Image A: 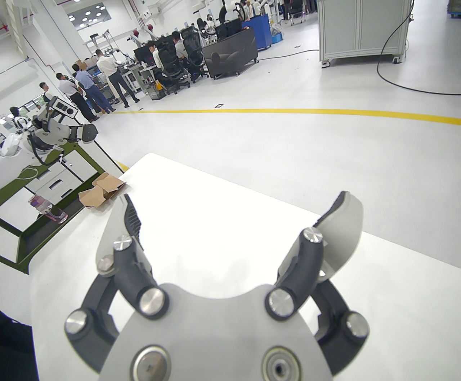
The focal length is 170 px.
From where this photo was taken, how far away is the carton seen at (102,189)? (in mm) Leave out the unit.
588
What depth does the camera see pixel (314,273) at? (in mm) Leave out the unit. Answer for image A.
63
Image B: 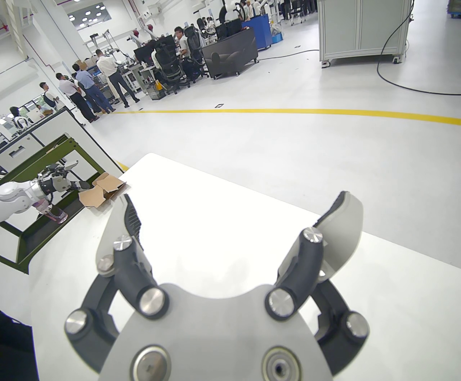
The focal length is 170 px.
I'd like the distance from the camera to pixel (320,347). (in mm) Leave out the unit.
56
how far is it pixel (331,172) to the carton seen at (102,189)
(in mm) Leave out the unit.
1281
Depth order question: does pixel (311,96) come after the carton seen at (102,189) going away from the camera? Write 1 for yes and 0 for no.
1
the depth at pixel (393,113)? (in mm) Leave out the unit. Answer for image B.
1324
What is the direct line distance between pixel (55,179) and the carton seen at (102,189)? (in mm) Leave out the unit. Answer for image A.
1096
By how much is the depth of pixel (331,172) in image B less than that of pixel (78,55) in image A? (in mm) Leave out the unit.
3209
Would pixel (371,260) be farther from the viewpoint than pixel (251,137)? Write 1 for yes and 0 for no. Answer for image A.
0
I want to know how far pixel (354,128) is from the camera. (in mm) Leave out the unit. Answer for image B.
1348
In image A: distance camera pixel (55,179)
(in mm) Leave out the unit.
1239
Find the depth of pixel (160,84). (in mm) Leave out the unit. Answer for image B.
3529
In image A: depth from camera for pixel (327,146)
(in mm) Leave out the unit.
1315
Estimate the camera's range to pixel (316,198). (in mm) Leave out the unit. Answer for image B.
1043
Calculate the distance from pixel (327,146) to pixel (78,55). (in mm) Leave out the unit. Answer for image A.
6618
